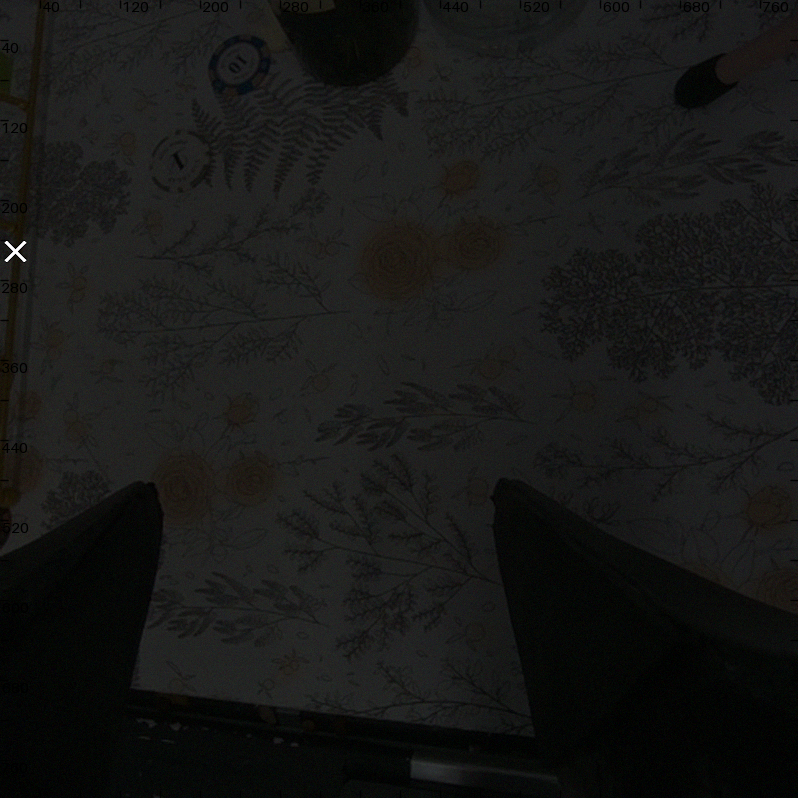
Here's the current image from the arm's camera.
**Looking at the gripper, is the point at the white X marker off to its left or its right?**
left

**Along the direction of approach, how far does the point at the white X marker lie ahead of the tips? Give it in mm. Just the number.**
282

